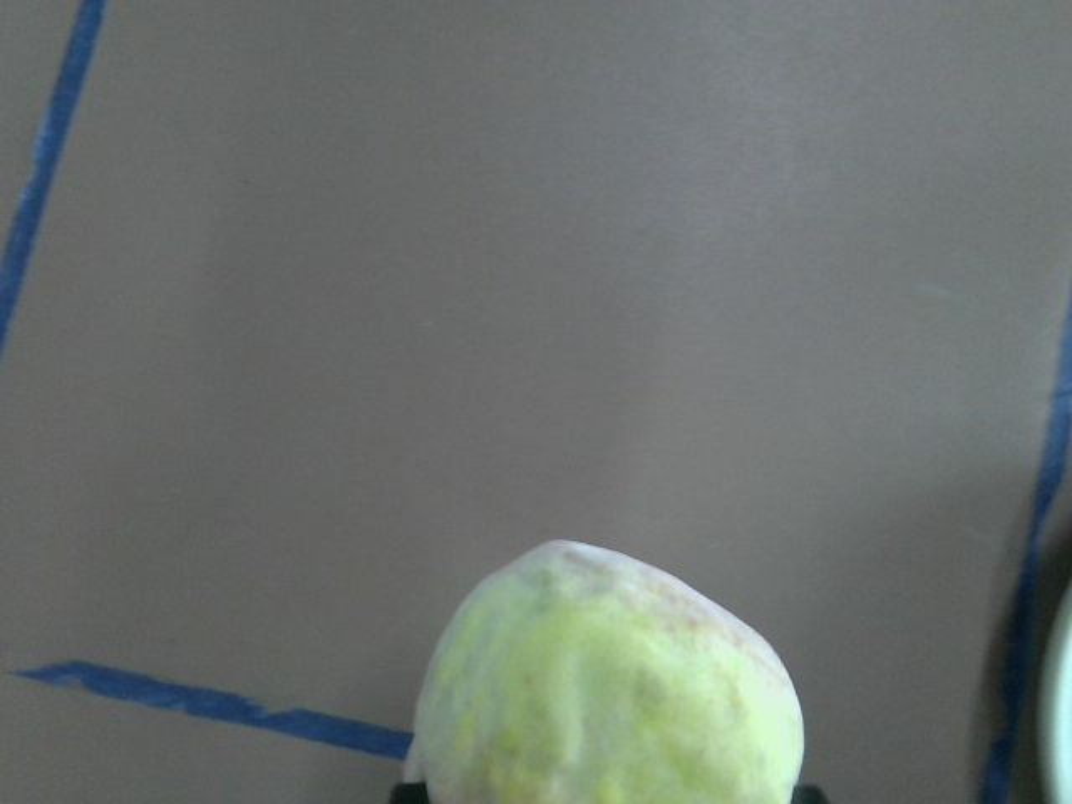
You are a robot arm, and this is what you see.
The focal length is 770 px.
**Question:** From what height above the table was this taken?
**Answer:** The camera is at 29.2cm.

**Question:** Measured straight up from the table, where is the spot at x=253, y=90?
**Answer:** Its height is 0.0cm.

